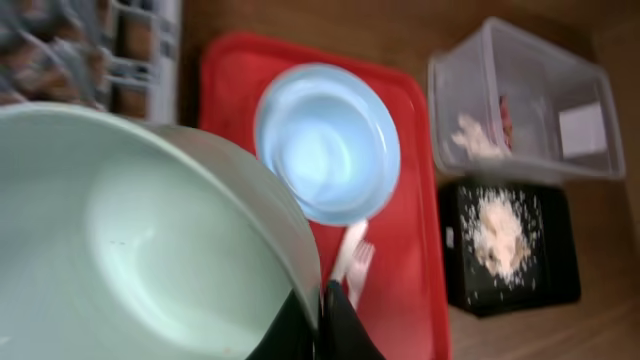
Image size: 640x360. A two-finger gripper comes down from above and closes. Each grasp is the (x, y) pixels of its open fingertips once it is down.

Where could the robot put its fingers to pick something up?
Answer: [[372, 146], [405, 156]]

